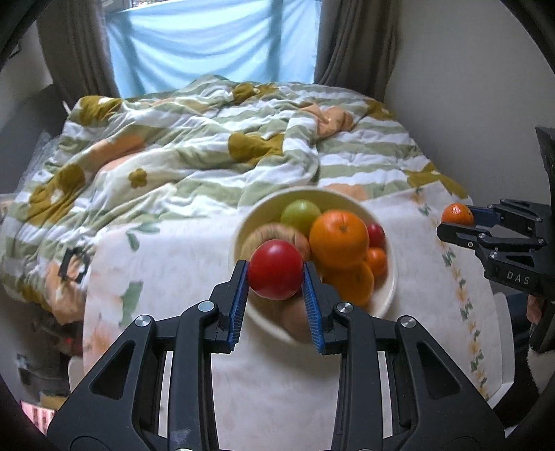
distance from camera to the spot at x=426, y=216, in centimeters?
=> 31.2 cm.
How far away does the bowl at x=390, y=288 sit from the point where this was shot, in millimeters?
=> 209 mm.
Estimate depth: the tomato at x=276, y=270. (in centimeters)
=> 10.4 cm.
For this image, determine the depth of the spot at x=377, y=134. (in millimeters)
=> 757 mm.
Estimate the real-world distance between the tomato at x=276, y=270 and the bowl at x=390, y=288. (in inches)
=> 7.0 in.
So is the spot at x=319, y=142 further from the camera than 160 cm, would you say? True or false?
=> False.
